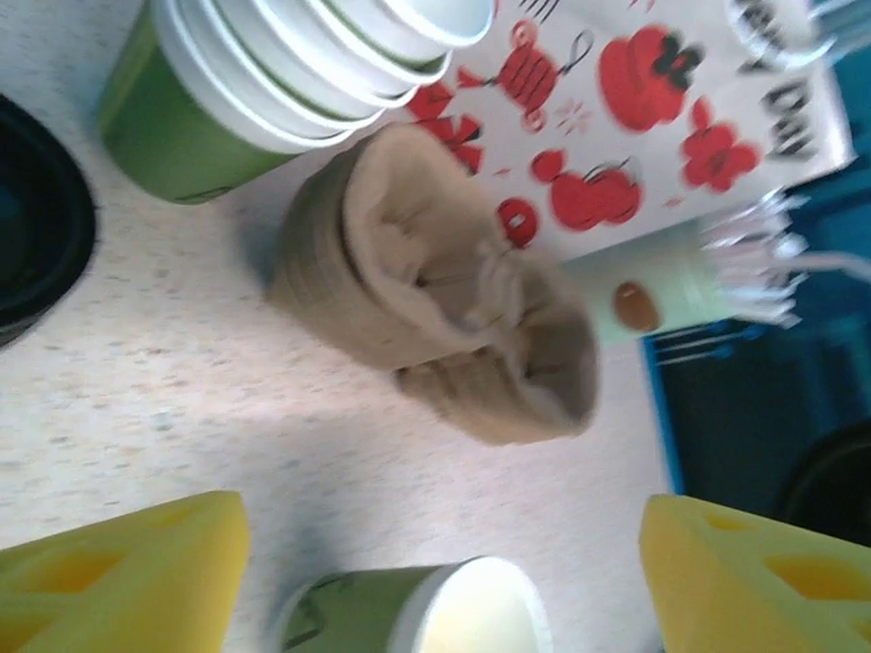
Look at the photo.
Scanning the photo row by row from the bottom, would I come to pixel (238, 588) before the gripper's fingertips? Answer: Yes
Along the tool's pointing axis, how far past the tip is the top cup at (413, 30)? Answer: 106 millimetres
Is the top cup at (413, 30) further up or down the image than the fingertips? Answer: Up
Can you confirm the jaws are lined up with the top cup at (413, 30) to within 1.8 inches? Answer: No
